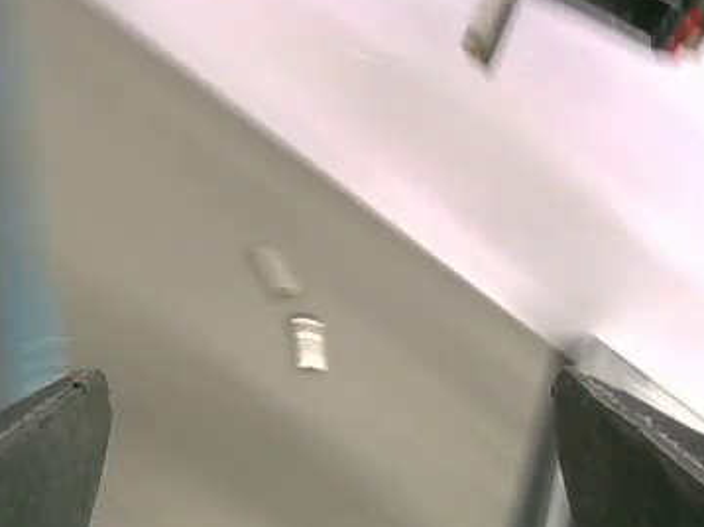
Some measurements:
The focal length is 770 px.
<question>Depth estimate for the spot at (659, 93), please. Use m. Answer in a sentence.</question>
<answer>The range from the camera to the spot at (659, 93) is 0.733 m.</answer>
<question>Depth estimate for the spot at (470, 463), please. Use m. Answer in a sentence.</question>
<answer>The range from the camera to the spot at (470, 463) is 0.702 m.</answer>
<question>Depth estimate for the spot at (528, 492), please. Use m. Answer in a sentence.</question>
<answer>The range from the camera to the spot at (528, 492) is 0.718 m.</answer>
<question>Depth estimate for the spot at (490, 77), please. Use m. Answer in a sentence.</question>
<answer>The range from the camera to the spot at (490, 77) is 0.780 m.</answer>
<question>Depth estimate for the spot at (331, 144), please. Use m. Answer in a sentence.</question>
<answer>The range from the camera to the spot at (331, 144) is 0.878 m.</answer>
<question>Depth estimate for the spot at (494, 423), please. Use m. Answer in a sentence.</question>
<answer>The range from the camera to the spot at (494, 423) is 0.749 m.</answer>
